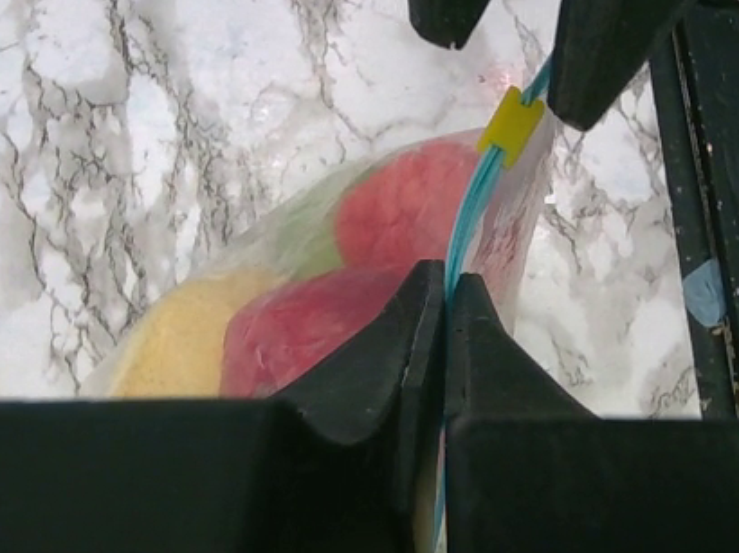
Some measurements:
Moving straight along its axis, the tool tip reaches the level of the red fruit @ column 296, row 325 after 15 mm.
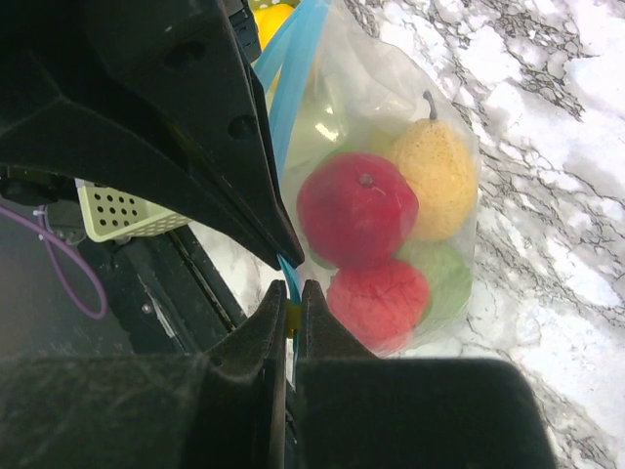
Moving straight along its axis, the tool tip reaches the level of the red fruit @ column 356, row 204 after 69 mm.
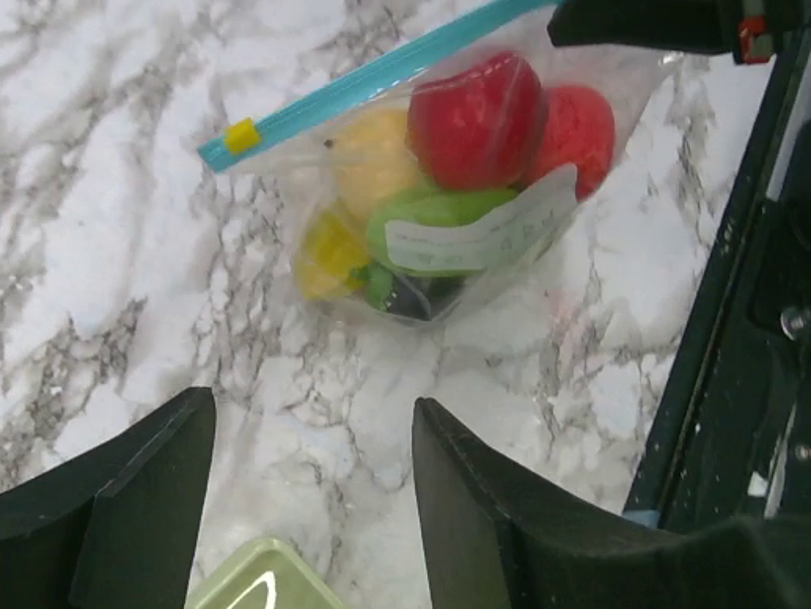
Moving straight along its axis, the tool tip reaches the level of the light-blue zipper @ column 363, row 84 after 156 mm.
